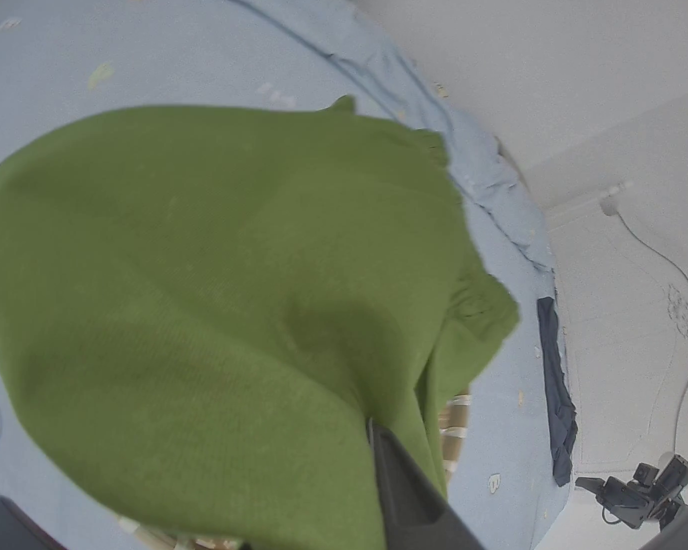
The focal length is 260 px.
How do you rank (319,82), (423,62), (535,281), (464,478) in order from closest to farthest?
1. (464,478)
2. (319,82)
3. (535,281)
4. (423,62)

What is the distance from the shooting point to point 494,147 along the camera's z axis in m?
0.716

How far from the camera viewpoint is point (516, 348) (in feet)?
1.634

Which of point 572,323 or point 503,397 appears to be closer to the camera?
point 503,397

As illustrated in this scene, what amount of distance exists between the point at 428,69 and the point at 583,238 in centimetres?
120.4

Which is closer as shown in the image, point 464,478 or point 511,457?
point 464,478

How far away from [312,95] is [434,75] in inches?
50.91

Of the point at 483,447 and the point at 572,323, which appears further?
the point at 572,323

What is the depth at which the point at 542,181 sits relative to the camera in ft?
4.602

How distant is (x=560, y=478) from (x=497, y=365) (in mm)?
583

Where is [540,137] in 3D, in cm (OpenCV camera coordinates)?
(124.4, -91.2, 129.3)

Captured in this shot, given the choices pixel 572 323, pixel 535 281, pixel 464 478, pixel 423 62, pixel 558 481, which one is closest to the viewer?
pixel 464 478

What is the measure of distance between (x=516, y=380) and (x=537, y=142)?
1663mm

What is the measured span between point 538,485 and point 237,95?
3.145 feet

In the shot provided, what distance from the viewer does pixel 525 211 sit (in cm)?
74.0

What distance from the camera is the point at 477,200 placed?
0.589 meters

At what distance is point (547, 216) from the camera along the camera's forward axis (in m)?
1.227

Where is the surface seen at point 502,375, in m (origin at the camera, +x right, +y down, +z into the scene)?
(0.298, 0.187, 0.413)

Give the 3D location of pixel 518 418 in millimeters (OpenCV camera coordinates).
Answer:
(358, 293, 417)

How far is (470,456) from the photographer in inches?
11.44

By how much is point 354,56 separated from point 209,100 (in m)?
0.326

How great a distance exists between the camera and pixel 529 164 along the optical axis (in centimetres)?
148.8

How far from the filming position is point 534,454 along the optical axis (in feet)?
1.424
